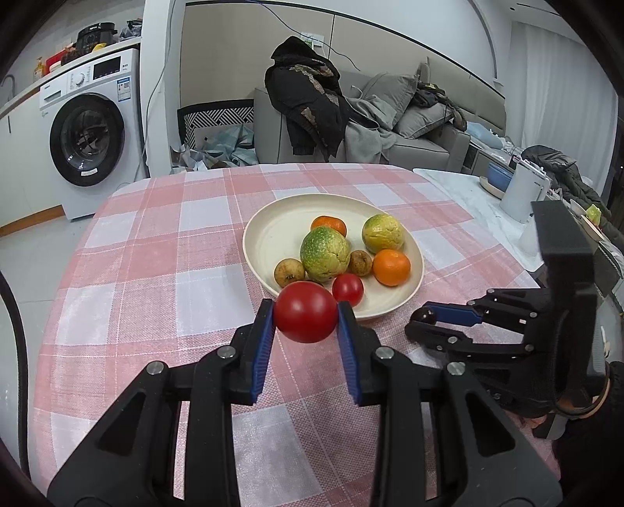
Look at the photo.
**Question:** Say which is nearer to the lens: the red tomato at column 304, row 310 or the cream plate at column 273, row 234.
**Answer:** the red tomato

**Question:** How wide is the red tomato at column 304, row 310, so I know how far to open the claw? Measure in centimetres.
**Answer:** 3.0 centimeters

